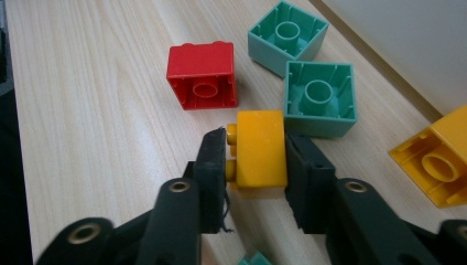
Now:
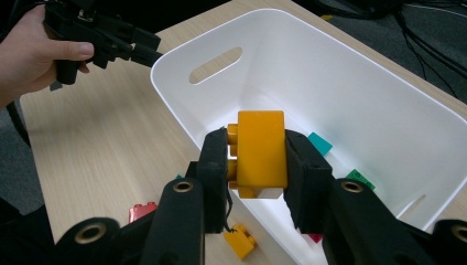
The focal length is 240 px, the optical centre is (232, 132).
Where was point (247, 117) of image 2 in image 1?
moved
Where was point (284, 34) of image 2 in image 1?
out of view
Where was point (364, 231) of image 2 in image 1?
on the gripper
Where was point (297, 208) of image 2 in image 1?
on the gripper
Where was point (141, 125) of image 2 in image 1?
out of view
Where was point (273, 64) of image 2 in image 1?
out of view
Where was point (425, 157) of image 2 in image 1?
out of view
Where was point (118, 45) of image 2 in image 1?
out of view
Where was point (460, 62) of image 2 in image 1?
out of view
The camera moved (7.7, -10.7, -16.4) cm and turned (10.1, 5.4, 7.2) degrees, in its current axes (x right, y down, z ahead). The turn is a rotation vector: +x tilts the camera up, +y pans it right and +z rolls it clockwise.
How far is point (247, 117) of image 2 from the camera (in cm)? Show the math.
Same point in image 1: it moved, so can't triangulate
Depth by eye ≈ 10.5 cm
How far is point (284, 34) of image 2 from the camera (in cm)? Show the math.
Same point in image 1: out of view, so can't triangulate
Depth by eye ≈ 29.9 cm
